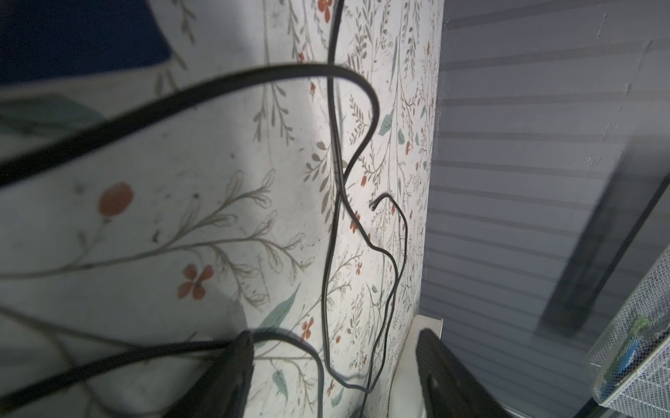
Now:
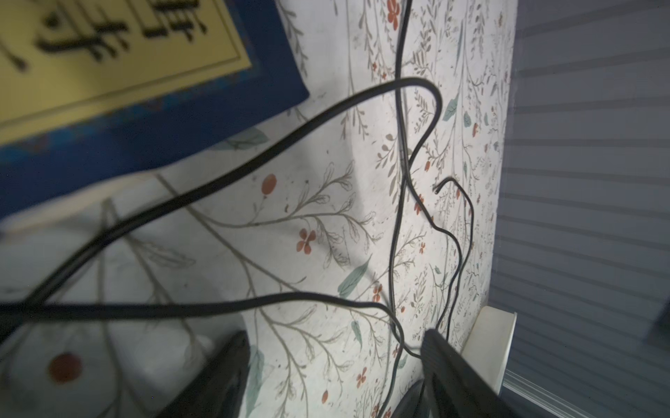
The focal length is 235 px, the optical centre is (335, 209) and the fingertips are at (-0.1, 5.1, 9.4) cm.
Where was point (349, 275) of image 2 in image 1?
[268, 315]
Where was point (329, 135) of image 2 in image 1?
[235, 133]
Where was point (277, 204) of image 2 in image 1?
[136, 232]
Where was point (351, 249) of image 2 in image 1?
[270, 282]
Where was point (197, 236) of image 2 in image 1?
out of view
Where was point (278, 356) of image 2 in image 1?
out of view
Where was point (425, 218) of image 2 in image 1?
[361, 237]
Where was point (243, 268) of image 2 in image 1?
[54, 345]
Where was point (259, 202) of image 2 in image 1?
[92, 230]
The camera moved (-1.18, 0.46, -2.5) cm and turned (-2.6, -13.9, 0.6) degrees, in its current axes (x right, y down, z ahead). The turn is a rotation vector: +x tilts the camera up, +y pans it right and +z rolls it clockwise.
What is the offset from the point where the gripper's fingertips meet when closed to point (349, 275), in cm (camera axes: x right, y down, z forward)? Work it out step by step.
Same point in image 1: (268, 315)
Lens distortion: small
Without the rotation = (268, 315) rotated by (2.6, 13.9, -0.6) degrees = (328, 299)
Parallax in y = 299 - 275 = 24 px
Pixels from centre = 299 - 209 = 90 px
Depth = (focal length * move down - pixels from centre * move ahead) / parallax = (235 * 0.46 - 90 * (-2.5)) / 24 = (108.1 - (-225)) / 24 = 333.1 / 24 = 13.9 cm
Right of the camera ~ 0.8 cm
Down from the camera ~ 3.6 cm
Offset = (right, down, depth) - fingertips = (0.8, 3.6, 13.9) - (-0.1, 5.1, 9.4) = (0.9, -1.5, 4.5) cm
Is that point where the fingertips would close? no
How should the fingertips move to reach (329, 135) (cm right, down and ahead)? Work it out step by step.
Same point in image 1: (235, 133)
Lens distortion: small
Without the rotation = (235, 133) rotated by (2.6, 13.9, -0.6) degrees = (295, 127)
Parallax in x = 295 - 329 = -34 px
Pixels from centre = 295 - 335 = -40 px
Depth = (focal length * move right - pixels from centre * move ahead) / parallax = (235 * (-1.18) - (-40) * (-2.5)) / (-34) = (-277.3 - 100) / (-34) = -377.3 / (-34) = 11.1 cm
Right of the camera ~ -0.3 cm
Down from the camera ~ -3.3 cm
Offset = (right, down, depth) - fingertips = (-0.3, -3.3, 11.1) - (-0.1, 5.1, 9.4) = (-0.2, -8.4, 1.7) cm
Is that point where the fingertips would close? no
